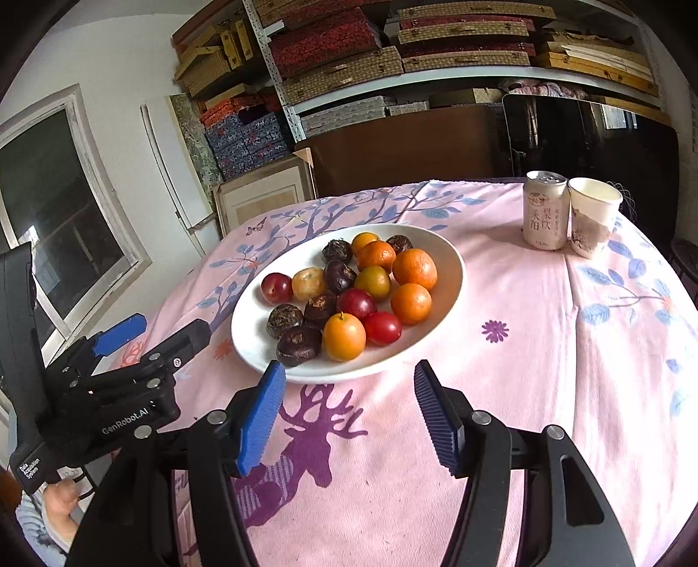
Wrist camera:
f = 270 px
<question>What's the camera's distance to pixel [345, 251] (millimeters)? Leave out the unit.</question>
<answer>349</answer>
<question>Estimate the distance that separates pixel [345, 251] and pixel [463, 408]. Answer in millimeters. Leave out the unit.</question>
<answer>289</answer>
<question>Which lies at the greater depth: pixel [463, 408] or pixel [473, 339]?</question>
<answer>pixel [473, 339]</answer>
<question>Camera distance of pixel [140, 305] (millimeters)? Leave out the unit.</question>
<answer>1018</answer>
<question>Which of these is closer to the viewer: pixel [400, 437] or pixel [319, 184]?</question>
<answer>pixel [400, 437]</answer>
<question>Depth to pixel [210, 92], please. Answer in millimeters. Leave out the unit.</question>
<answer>1075</answer>
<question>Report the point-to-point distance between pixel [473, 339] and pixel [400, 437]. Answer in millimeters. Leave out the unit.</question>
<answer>106</answer>
